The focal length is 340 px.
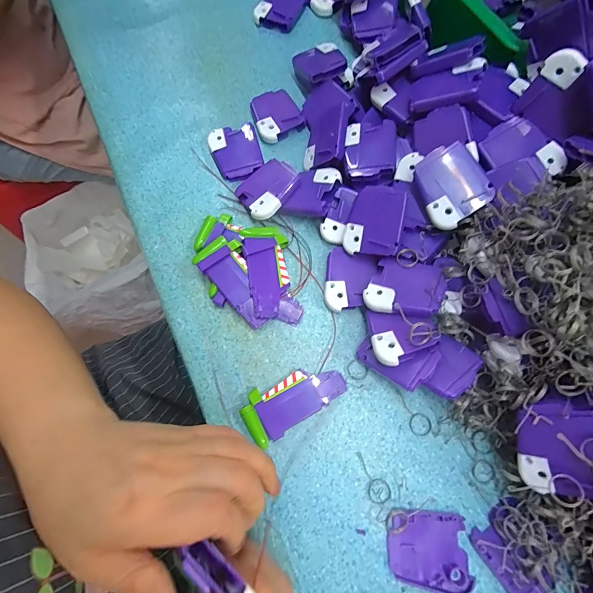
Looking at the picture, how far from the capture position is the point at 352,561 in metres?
0.260

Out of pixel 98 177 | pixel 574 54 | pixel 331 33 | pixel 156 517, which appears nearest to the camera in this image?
pixel 156 517

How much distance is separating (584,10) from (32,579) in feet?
1.668

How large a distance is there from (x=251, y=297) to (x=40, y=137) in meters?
0.565

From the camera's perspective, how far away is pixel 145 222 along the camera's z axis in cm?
34.8

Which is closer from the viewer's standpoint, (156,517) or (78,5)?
(156,517)

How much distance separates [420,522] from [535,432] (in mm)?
110

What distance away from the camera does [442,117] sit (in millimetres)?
297

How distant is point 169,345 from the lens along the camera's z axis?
0.382m

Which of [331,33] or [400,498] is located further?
[331,33]

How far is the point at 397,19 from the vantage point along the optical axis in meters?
0.369

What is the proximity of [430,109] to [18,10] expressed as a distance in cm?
64.2

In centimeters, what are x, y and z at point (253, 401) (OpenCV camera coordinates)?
(-3.6, 8.9, 28.5)

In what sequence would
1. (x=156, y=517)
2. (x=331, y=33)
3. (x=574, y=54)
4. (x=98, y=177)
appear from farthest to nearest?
(x=98, y=177) > (x=331, y=33) > (x=574, y=54) > (x=156, y=517)

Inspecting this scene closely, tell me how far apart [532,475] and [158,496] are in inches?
9.66

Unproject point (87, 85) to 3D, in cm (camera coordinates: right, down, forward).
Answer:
(-25.2, -25.4, 40.7)

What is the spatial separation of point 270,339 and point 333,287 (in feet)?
0.250

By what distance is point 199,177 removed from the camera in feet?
1.187

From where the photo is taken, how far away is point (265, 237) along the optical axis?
0.323 m

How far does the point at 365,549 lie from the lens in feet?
0.860

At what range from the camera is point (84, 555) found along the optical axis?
6.75 inches

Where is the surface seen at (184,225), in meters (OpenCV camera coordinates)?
(-0.114, -0.072, 0.345)

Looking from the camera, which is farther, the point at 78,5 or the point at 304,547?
the point at 78,5
